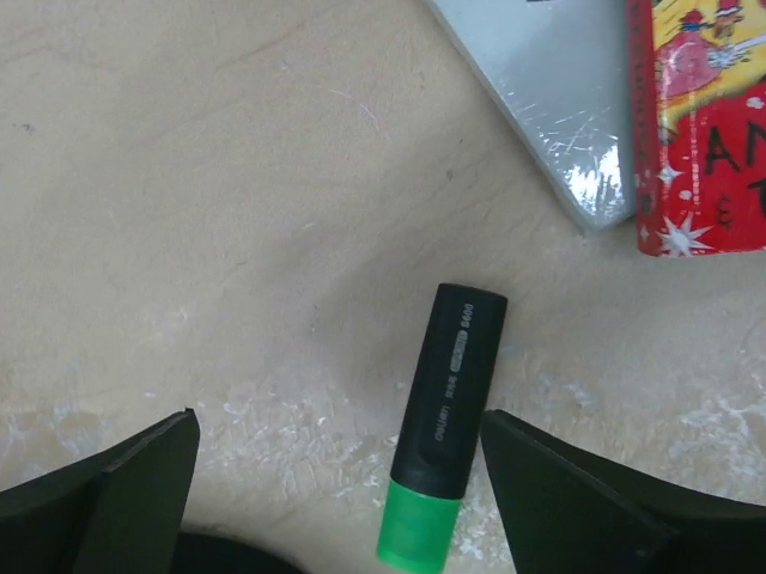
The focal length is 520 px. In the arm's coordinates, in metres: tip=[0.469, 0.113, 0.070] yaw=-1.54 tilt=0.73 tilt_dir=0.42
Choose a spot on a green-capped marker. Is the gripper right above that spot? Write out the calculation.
Green-capped marker: pixel (438, 435)
Spot straight below the gripper: (385, 379)
Gap right in the image ≈ 0.023 m
Gap up in the image ≈ -0.015 m
Image right, in the arm's axes = (cos(yaw), sin(yaw)) = (cos(-1.54), sin(-1.54)) = (0.031, -1.000)
Image up, in the arm's axes = (-sin(yaw), cos(yaw)) = (1.000, 0.031)
Move = gap right · image right + gap up · image up = 0.023 · (0.031, -1.000) + (-0.015) · (1.000, 0.031) = (-0.014, -0.023) m
New position = tip + move = (0.469, 0.113) + (-0.014, -0.023) = (0.455, 0.090) m
Distance to move = √((-0.014)² + (-0.023)²) = 0.027 m
Lined up (within 0.02 m)? 0.027 ≥ 0.02, so no
